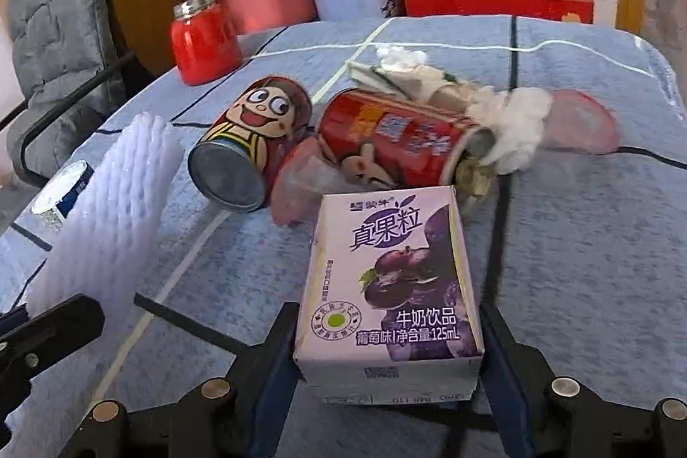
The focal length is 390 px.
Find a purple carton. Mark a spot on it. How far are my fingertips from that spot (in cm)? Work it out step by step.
Where the fingertips would meet: pixel (389, 324), depth: about 12.9 cm
Purple carton: pixel (387, 320), depth: about 10.2 cm
Forward = object depth - fingertip depth = 10.2 - 12.9 = -2.7 cm
Right of the fingertips: about -0.1 cm
Down from the fingertips: about -0.9 cm
Total distance = sqrt(forward^2 + right^2 + down^2) = sqrt((-2.7)^2 + (-0.1)^2 + (-0.9)^2) = 2.8 cm
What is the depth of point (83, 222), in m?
0.125
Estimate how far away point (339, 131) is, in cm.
19.0
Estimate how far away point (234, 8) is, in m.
0.727
